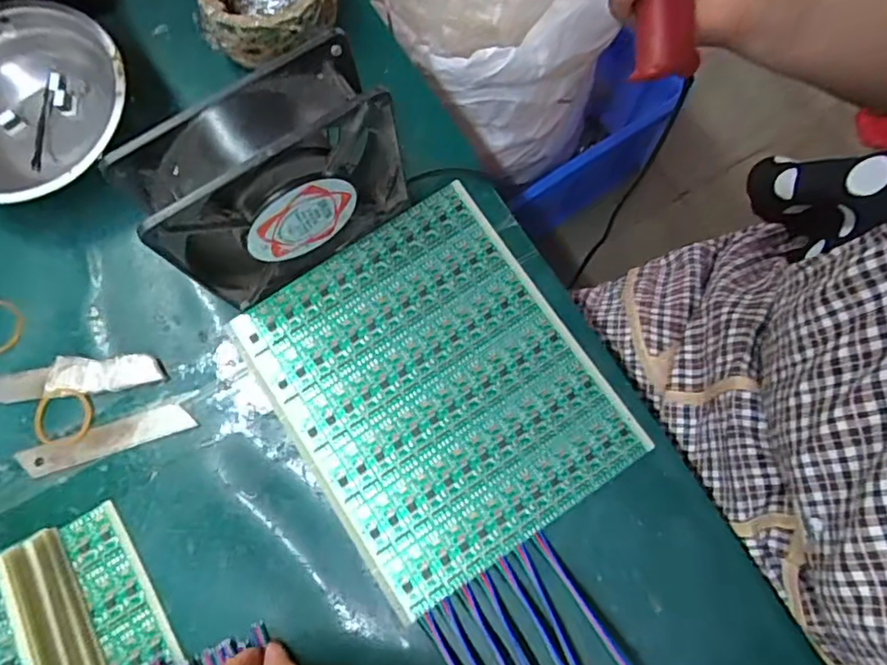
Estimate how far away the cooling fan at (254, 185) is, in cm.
29.1
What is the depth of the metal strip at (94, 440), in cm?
32.2
